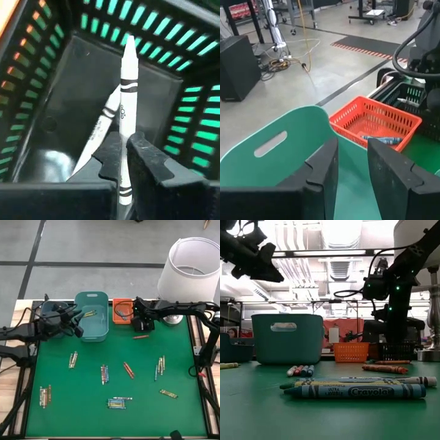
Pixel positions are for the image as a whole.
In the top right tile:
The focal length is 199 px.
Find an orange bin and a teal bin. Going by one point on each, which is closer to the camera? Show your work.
Orange bin: pixel (373, 122), depth ~ 45.7 cm
Teal bin: pixel (270, 155), depth ~ 31.5 cm
Comparison: 31.5 < 45.7
Closer to the camera: teal bin
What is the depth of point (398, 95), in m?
0.492
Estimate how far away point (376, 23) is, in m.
4.085
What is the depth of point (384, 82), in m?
0.602
